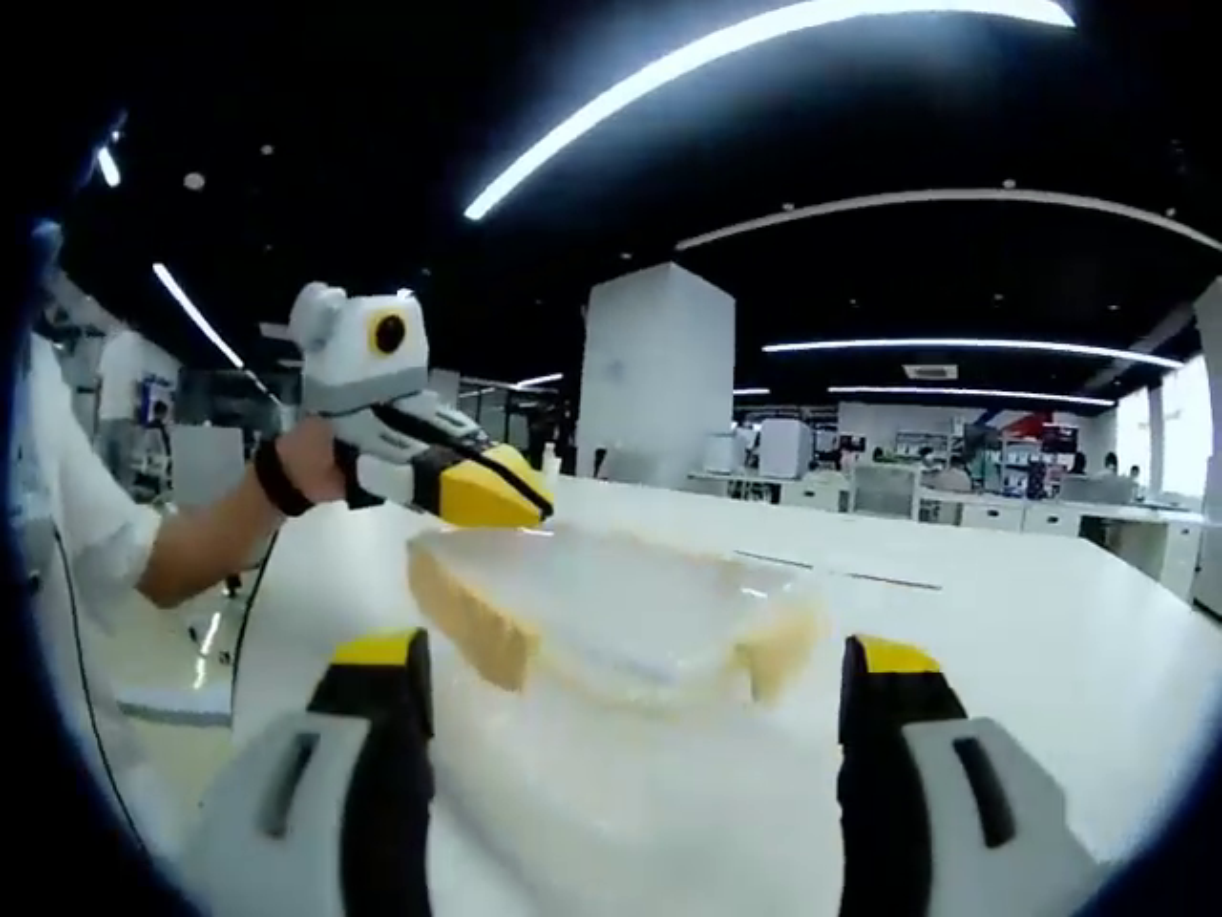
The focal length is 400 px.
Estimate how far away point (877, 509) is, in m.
1.996
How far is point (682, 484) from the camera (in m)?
3.166
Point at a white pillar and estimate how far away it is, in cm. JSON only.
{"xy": [659, 323], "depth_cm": 323.6}
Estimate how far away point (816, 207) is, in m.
2.266
